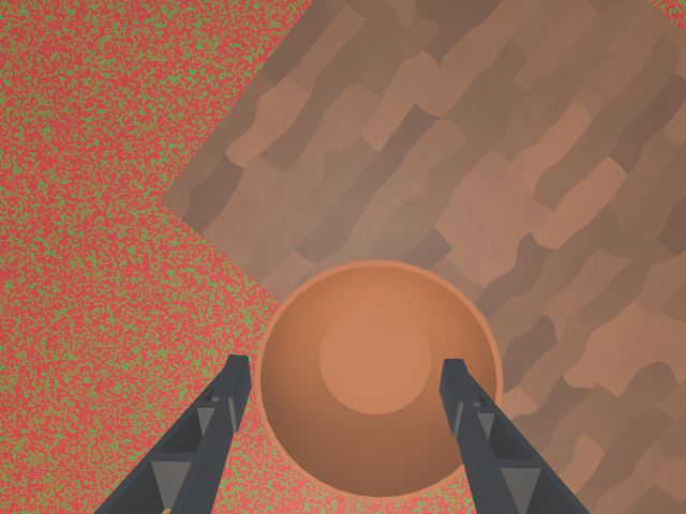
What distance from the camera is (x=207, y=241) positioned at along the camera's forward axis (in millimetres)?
241

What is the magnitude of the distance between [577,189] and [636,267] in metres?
0.057

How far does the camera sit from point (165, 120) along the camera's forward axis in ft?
0.781

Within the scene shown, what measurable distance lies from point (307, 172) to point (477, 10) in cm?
13.5

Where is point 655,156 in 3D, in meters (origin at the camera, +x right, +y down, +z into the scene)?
(0.179, -0.057, 0.223)

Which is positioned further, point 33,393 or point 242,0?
point 33,393

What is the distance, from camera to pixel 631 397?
0.757 ft

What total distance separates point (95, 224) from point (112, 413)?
122 millimetres

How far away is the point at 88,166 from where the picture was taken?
0.242 m

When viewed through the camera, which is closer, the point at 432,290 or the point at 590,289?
the point at 432,290

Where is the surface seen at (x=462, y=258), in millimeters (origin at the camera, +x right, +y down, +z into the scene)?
(71, 1, 232)

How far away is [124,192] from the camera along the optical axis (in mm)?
242

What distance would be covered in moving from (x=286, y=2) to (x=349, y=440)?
260mm

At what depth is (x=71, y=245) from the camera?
246 mm

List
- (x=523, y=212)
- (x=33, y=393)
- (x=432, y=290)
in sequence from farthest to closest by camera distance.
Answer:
1. (x=33, y=393)
2. (x=523, y=212)
3. (x=432, y=290)

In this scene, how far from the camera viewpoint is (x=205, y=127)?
237 mm

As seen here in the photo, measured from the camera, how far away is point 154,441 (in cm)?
24.9
